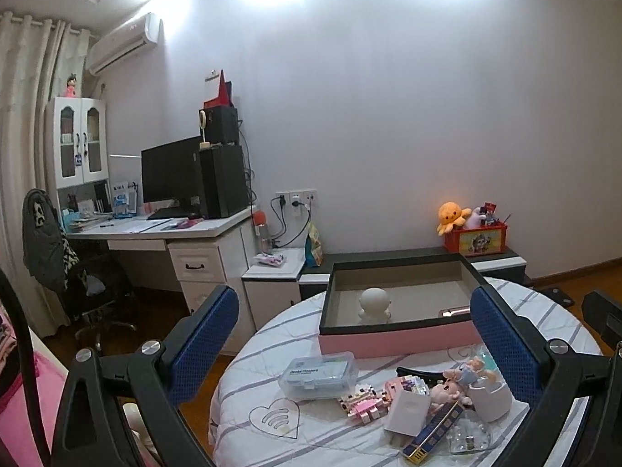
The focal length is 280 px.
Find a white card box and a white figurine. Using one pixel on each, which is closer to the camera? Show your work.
White card box: pixel (407, 410), depth ~ 22.5 cm
White figurine: pixel (374, 305), depth ~ 40.9 cm
Compare the depths: 22.5 < 40.9
Answer: white card box
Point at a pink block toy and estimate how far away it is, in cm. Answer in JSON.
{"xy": [364, 405], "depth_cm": 24.9}
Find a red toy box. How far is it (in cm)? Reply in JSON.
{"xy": [477, 239], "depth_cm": 136.0}
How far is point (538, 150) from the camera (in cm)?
146.3
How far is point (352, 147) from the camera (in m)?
1.526
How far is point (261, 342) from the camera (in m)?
0.393
